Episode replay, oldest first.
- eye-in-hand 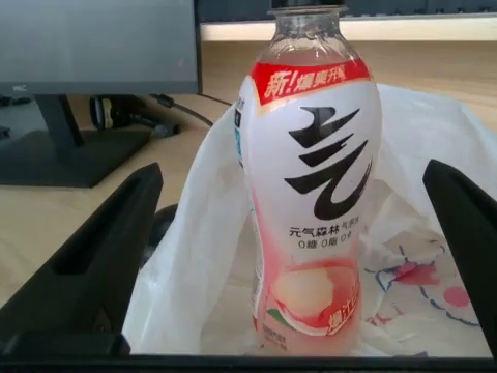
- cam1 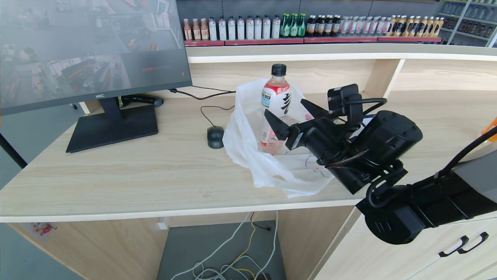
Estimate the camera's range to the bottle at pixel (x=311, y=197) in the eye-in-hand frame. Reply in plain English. The distance between the lens and the bottle at pixel (x=311, y=197) in the eye-in-hand frame is 0.140 metres.
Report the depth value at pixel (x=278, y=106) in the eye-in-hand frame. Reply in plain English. As far as I can tell, pixel (x=278, y=106) in the eye-in-hand frame is 0.128 metres from the camera.
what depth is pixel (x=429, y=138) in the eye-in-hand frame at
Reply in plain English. From where the picture was taken, pixel (x=429, y=138) in the eye-in-hand frame is about 0.234 metres away.
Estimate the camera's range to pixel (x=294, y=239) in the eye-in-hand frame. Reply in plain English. The distance between the camera and pixel (x=294, y=239) in the eye-in-hand frame comes out to 0.155 metres.
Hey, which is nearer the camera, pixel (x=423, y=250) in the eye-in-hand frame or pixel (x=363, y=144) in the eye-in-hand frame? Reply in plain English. In the depth comparison of pixel (x=423, y=250) in the eye-in-hand frame and pixel (x=363, y=144) in the eye-in-hand frame, the closer one is pixel (x=363, y=144) in the eye-in-hand frame.
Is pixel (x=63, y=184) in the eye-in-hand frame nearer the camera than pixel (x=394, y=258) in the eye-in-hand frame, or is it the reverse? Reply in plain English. In the comparison between pixel (x=63, y=184) in the eye-in-hand frame and pixel (x=394, y=258) in the eye-in-hand frame, the closer to the camera is pixel (x=394, y=258) in the eye-in-hand frame.
